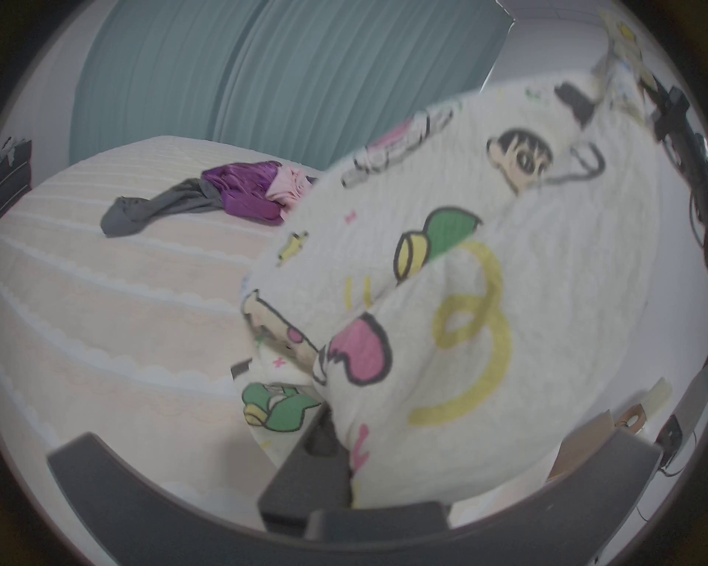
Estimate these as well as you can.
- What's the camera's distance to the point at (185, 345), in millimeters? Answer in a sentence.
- From the lens, the point at (185, 345) is about 114 millimeters away.
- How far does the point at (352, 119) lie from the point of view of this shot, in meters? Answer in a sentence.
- The distance from the camera to the point at (352, 119) is 1.110 meters.
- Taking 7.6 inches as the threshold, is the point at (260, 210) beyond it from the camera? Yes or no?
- Yes
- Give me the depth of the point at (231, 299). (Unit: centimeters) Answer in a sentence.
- In this image, the depth of the point at (231, 299) is roughly 16.7 centimeters.
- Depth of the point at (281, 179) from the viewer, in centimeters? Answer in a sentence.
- In camera coordinates, the point at (281, 179) has a depth of 33.3 centimeters.
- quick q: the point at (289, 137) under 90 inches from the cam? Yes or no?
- Yes
